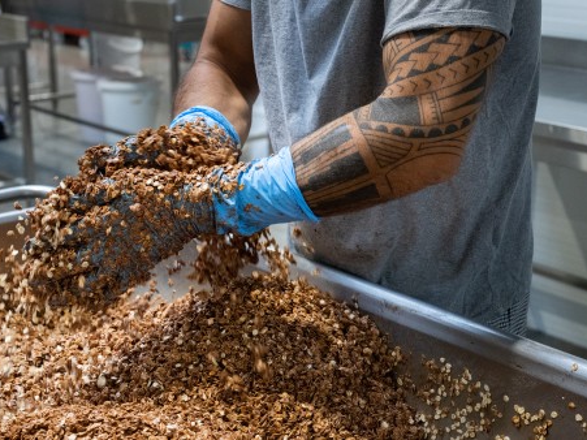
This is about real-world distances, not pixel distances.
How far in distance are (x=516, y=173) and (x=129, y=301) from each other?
0.75 m

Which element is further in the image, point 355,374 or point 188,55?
point 188,55

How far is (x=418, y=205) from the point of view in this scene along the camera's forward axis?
1371 millimetres

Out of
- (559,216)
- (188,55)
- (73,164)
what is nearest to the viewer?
(559,216)

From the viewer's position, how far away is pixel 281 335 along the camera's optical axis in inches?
52.7

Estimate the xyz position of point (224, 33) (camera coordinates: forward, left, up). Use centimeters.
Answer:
(171, 14, 38)

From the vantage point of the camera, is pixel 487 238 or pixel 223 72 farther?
pixel 223 72

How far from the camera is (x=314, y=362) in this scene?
130cm

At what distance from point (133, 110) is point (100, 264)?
136 inches

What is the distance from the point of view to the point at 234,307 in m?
1.39

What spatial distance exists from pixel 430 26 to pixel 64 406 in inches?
30.5

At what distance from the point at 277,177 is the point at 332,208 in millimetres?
90

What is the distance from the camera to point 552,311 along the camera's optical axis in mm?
3021

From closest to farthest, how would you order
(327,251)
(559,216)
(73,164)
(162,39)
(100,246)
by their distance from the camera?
(100,246) < (327,251) < (559,216) < (162,39) < (73,164)

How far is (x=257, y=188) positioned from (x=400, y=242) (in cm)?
32

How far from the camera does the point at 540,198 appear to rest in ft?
9.57

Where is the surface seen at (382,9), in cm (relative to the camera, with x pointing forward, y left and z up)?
(133, -14, 33)

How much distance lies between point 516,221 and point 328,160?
1.58ft

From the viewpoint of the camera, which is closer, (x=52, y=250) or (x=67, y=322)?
(x=52, y=250)

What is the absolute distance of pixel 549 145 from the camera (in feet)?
7.97

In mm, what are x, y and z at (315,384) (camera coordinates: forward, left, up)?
(1271, -33, -250)

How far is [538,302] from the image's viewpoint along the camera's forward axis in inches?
120

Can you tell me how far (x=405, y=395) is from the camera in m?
1.31
